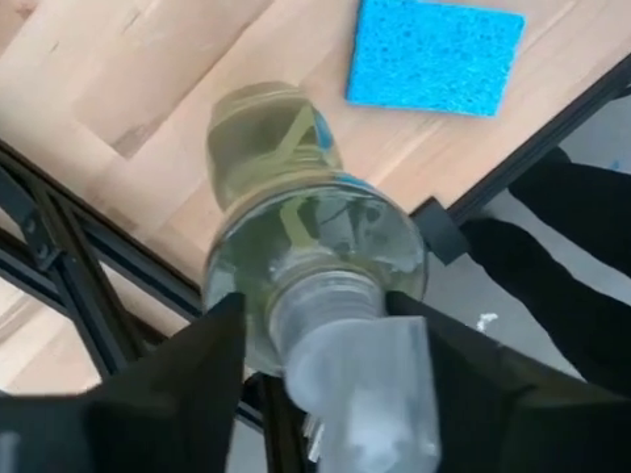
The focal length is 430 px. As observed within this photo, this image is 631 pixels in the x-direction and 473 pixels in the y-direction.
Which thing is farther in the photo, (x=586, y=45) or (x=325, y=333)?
(x=586, y=45)

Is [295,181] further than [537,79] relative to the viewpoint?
No

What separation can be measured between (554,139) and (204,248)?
0.920 feet

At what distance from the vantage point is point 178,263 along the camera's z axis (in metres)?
0.319

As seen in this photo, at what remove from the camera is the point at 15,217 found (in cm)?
23.8

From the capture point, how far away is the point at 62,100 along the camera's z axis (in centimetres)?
25.2

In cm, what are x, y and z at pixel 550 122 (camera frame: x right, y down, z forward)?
(17.5, -8.5, 33.4)

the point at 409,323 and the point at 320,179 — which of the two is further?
the point at 320,179

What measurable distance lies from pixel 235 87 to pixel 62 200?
5.26 inches

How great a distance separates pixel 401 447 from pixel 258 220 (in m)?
0.067

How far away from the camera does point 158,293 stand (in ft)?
1.000

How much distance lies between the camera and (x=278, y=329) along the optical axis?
107 mm

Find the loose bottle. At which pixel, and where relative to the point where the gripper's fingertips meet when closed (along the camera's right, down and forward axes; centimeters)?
[313, 243], offset (-0.1, -1.8, 0.8)

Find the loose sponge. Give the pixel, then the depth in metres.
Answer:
[435, 58], 0.278 metres

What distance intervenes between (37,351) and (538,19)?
44.5 centimetres

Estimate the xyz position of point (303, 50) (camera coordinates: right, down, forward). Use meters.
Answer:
(-0.008, -0.118, 0.271)

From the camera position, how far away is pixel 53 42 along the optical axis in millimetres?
238

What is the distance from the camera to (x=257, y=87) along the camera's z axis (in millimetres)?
274

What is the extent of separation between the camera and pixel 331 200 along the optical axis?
0.120 m
